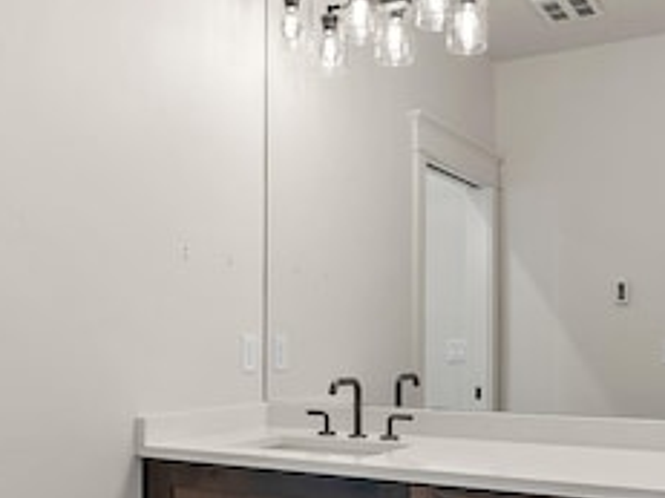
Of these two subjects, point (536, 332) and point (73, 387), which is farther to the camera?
point (536, 332)

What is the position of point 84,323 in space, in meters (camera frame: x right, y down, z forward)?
(-0.61, 0.19, 2.02)

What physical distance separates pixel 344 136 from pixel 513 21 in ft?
2.03

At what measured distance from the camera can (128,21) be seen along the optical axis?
7.30 feet

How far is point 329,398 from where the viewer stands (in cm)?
261

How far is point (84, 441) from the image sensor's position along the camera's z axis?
78.3 inches

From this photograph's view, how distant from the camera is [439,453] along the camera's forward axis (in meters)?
2.13

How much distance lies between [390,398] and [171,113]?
107 cm

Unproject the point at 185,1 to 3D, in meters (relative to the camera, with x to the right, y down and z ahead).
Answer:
(-0.42, -0.69, 2.44)

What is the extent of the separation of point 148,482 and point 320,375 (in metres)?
0.70

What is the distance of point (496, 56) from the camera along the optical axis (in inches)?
98.0

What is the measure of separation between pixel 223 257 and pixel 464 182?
76 centimetres

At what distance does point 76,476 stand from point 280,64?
1474 millimetres

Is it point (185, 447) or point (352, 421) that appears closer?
point (185, 447)

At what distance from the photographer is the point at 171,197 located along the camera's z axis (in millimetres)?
2328

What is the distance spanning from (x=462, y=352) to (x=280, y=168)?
0.84 metres

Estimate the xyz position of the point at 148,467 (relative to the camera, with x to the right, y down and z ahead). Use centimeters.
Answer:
(-49, 59, 216)

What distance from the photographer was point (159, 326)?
225 cm

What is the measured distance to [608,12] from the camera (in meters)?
2.35

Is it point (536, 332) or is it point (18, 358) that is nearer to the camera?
point (18, 358)

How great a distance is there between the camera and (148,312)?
87.2 inches
